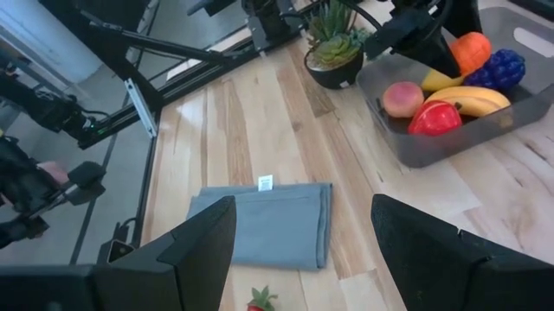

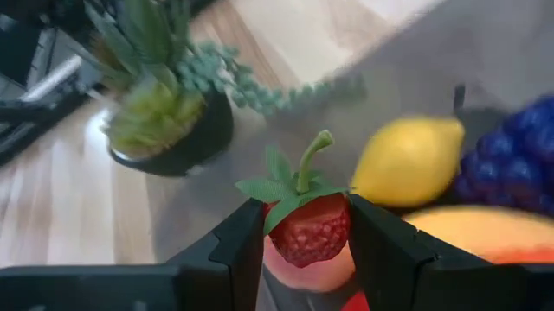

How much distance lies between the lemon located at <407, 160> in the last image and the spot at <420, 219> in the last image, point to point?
Somewhere around 0.028 metres.

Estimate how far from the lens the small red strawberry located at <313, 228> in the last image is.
Looks like 0.088 metres.

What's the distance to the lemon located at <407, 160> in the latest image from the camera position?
Maybe 0.133 metres.

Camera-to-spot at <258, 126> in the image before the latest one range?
Estimated at 0.537 metres.

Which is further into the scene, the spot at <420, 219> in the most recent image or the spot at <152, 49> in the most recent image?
I think the spot at <152, 49> in the most recent image.

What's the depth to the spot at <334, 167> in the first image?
0.413 metres from the camera.

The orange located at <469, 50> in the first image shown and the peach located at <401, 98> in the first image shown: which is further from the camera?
The peach is farther.

